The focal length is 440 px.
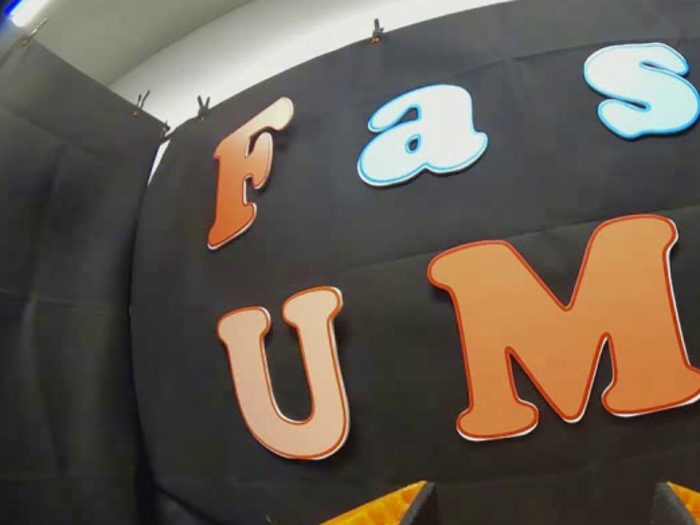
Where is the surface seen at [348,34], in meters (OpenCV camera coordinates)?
(-0.070, -0.612, 0.920)

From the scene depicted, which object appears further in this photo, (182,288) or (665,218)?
(182,288)

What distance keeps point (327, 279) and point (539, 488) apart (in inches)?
19.58

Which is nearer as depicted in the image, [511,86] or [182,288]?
[511,86]

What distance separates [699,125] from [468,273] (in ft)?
1.55

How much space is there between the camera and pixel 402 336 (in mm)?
632

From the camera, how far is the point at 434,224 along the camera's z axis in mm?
648

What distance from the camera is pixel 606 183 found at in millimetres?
542

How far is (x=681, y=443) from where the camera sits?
1.394 ft

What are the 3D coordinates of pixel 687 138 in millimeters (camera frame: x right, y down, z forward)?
(495, -245, 495)

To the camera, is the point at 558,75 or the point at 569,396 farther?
the point at 558,75

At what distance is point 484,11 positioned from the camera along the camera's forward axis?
703 millimetres

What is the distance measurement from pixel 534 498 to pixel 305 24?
1.28 metres

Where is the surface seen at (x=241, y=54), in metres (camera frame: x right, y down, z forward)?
(-0.385, -0.650, 1.084)

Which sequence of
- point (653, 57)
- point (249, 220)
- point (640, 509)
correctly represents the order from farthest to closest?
point (249, 220) > point (653, 57) > point (640, 509)

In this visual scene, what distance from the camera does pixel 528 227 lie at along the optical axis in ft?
1.91

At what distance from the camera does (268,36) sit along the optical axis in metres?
1.05

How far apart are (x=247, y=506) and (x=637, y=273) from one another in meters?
0.86

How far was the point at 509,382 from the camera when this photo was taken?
21.63 inches

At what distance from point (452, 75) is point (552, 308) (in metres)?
0.50

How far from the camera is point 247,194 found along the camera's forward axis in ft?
2.76

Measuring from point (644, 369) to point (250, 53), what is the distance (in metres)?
1.25

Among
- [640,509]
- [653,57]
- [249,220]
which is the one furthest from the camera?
[249,220]
